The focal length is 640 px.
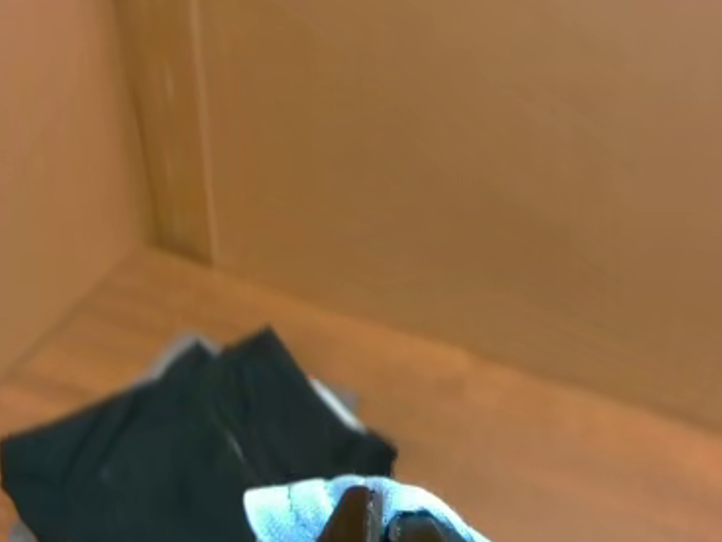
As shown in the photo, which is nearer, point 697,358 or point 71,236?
point 697,358

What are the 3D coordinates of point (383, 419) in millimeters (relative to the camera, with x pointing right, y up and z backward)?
(27, -176, -749)

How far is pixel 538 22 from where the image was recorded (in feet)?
1.871

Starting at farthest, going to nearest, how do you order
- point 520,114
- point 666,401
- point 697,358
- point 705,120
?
point 666,401 → point 697,358 → point 520,114 → point 705,120

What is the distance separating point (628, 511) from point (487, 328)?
266 mm

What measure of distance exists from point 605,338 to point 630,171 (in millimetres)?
223

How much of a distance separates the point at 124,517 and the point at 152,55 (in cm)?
49.6

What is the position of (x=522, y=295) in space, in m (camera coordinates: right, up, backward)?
(0.194, -0.030, -0.757)

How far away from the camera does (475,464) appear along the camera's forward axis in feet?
2.335

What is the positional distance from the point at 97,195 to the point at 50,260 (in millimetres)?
100

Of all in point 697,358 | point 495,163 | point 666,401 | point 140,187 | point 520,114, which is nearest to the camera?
point 520,114

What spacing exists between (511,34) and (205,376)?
0.433 m

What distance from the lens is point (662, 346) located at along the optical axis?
0.731 meters

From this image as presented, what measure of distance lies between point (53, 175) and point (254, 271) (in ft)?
0.920

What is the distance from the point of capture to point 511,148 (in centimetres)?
65.0

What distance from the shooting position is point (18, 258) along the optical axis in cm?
71.4

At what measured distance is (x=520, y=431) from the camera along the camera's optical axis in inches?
29.52

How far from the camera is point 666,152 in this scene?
59.7 centimetres

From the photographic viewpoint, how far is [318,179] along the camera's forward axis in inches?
29.90

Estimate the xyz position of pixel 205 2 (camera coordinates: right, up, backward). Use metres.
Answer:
(-0.161, 0.277, -0.675)

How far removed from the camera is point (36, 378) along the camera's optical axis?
0.752 metres

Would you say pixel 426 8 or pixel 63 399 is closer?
pixel 426 8

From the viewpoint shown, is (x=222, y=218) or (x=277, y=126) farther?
(x=222, y=218)
